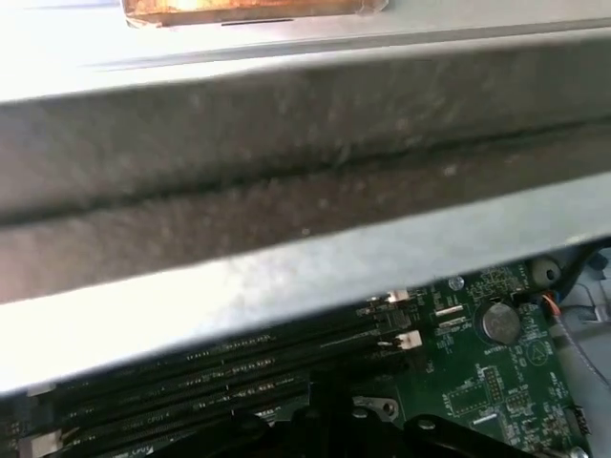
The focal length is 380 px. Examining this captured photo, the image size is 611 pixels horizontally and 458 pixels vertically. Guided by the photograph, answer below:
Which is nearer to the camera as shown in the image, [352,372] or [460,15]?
[352,372]

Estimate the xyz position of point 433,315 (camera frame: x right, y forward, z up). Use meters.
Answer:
(0.063, 0.185, -0.040)

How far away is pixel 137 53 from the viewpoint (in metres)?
0.212

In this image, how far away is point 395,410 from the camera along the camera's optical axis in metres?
0.170

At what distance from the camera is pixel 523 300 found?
195mm

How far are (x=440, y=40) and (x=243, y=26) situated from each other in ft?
0.430

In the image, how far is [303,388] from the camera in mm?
165

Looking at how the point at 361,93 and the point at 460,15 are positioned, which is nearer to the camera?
the point at 361,93

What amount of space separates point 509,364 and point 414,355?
52mm

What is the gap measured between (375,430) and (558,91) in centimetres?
9.4

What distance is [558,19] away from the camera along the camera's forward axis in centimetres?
27.8

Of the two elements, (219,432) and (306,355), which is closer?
(219,432)

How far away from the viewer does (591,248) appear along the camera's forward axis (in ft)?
0.741

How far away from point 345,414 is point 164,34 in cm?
21.9

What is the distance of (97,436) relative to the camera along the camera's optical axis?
14.7 cm

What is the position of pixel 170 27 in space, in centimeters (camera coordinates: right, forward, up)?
(-7.9, 21.8, 12.0)

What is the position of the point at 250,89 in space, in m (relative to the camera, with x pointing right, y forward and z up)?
(-0.004, 0.027, 0.010)

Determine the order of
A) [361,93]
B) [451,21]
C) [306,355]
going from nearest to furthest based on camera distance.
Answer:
[361,93], [306,355], [451,21]

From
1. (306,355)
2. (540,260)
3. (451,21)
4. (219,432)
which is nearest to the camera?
(219,432)

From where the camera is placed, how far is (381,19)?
0.811 feet

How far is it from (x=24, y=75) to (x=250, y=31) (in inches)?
4.94

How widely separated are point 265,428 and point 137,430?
0.084 m

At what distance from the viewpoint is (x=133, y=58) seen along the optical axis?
210 millimetres
